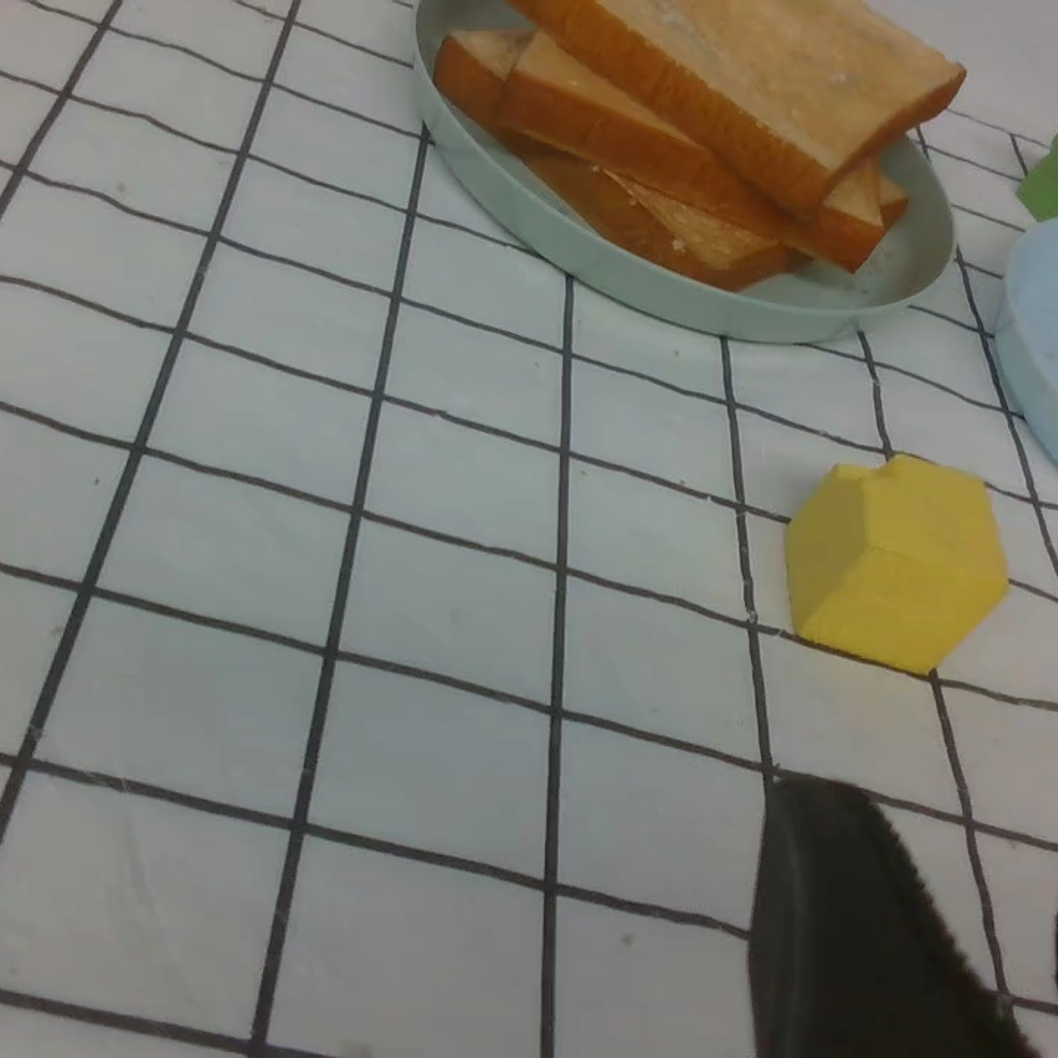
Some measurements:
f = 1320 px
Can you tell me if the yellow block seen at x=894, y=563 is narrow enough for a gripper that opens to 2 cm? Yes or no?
No.
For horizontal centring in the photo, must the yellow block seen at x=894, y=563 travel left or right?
Left.
